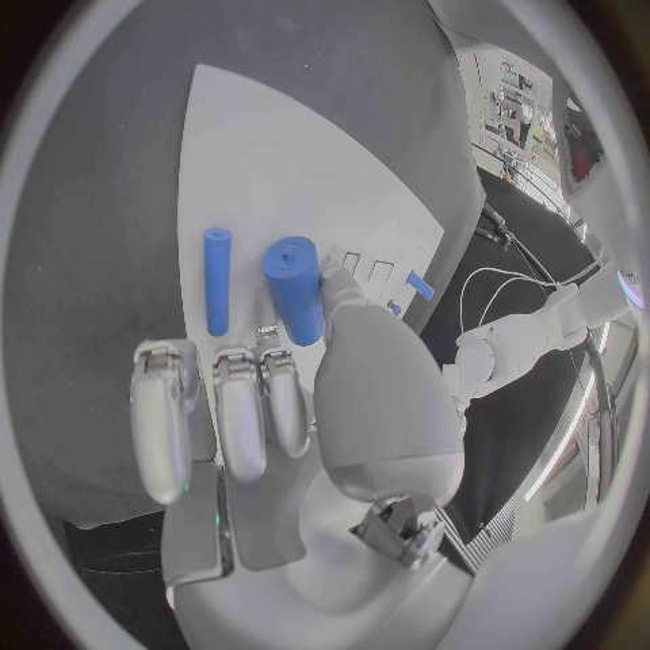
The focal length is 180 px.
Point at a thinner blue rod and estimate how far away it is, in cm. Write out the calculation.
Position in the image: (215, 278)
Edges: (217, 229), (217, 335)
Span in the image = 335 − 229 = 106 px
Real span ≈ 4.9 cm
Distance = focal length × real span / span in the image = 180 × 4.9 / 106 = 8.3 cm
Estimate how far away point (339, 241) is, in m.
0.142
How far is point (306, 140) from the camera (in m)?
0.086
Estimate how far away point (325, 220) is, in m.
0.124
